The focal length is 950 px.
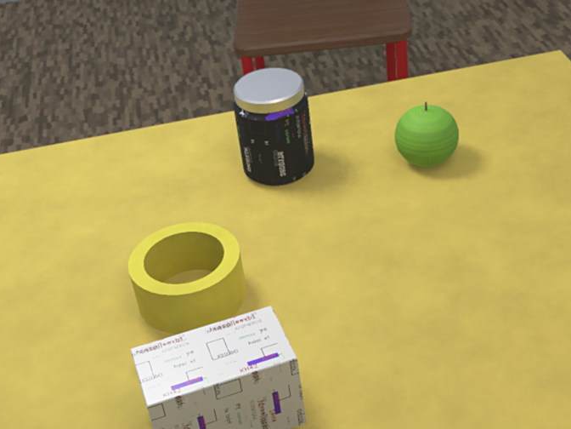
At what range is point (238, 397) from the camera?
2.384 feet

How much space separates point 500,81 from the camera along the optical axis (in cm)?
116.4

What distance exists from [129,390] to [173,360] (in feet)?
0.339

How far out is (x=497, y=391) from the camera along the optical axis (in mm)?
774

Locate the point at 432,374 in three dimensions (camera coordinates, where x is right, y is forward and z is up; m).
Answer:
(0.122, 0.796, -0.134)

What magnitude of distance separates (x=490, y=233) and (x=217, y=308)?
281mm

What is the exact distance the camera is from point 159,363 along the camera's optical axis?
2.409 feet

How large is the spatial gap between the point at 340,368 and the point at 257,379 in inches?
4.45

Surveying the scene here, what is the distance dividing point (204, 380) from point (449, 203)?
1.232 feet

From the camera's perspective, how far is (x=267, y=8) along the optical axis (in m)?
2.470

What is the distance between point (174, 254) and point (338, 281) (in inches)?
6.34

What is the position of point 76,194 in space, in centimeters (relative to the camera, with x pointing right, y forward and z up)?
(-23.6, 106.8, 2.3)

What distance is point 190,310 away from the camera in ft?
2.789

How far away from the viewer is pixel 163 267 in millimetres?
921

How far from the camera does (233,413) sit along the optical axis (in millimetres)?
734

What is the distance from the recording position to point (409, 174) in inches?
40.47

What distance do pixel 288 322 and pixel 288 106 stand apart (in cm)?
23.9

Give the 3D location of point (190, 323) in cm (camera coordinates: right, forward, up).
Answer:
(-8.6, 86.0, -9.9)
